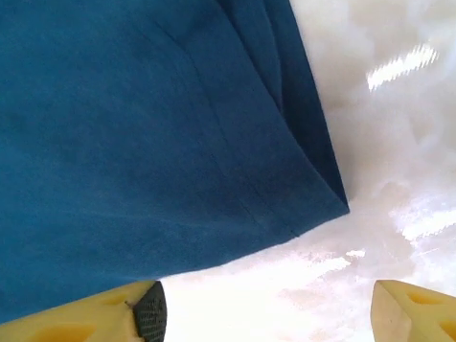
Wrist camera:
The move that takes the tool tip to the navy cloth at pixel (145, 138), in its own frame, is 0.045 meters to the left, 0.017 meters up and 0.062 meters forward.
